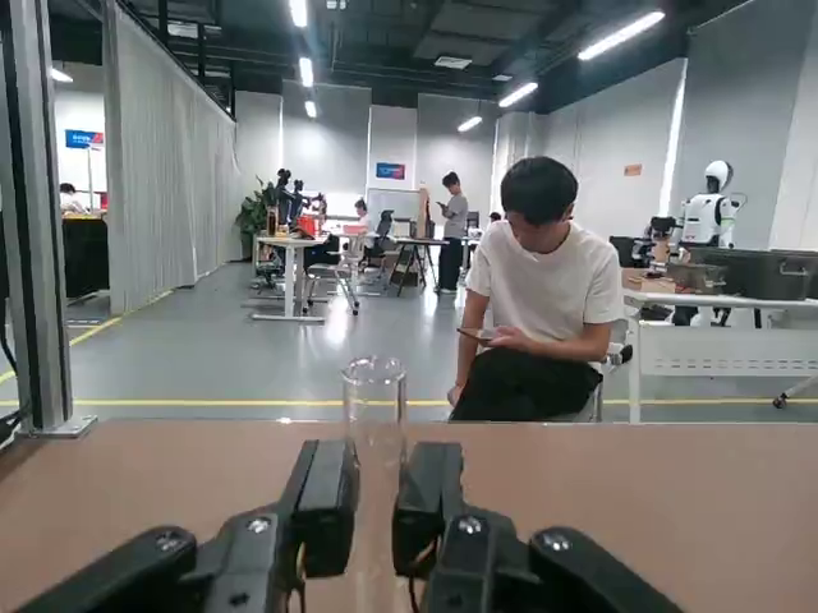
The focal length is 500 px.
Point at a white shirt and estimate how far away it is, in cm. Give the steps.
Pixel: (546, 294)
Edges: (467, 279), (620, 285)
Apparent span = sqrt((620 - 467)^2 + (285 - 279)^2) = 153 px
True span: about 45.8 cm
Depth = focal length * true span / apparent span = 500 * 45.8 / 153 = 149.7 cm
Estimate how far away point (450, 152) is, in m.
6.61
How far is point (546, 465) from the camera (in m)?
0.57
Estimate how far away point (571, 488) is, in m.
0.52
